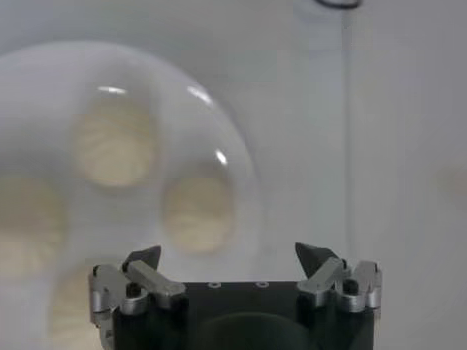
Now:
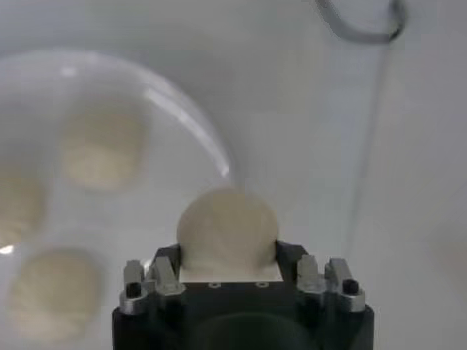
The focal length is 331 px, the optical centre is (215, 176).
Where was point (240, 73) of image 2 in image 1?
[234, 52]
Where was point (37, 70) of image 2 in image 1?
[42, 66]
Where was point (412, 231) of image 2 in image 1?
[413, 175]
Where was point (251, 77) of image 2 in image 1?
[244, 55]
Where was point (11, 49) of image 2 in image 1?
[7, 48]
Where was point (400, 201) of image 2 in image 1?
[395, 151]
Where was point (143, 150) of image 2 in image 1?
[160, 138]
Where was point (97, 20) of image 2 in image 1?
[91, 11]
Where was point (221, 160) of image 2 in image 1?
[234, 138]
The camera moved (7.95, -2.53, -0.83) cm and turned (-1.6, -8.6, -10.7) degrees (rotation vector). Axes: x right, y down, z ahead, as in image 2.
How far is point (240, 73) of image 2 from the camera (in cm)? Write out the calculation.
In image 1: (234, 52)
Lens distortion: small
Without the rotation = (234, 52) rotated by (1.6, 8.6, 10.7) degrees = (310, 49)
Disparity in x = 310 - 240 = 70 px
Pixels from centre = 310 - 215 = 95 px
Depth = (focal length * move right - pixels from centre * move ahead) / disparity = (331 * 7.95 - 95 * (-0.83)) / 70 = (2631.45 - (-78.85)) / 70 = 2710.3 / 70 = 38.7 cm
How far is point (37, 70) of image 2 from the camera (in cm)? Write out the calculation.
In image 1: (42, 66)
Lens distortion: small
Without the rotation = (42, 66) rotated by (1.6, 8.6, 10.7) degrees = (122, 38)
Disparity in x = 122 - 37 = 85 px
Pixels from centre = 122 - 215 = -93 px
Depth = (focal length * move right - pixels from centre * move ahead) / disparity = (331 * 7.95 - (-93) * (-0.83)) / 85 = (2631.45 - 77.19) / 85 = 2554.26 / 85 = 30.1 cm
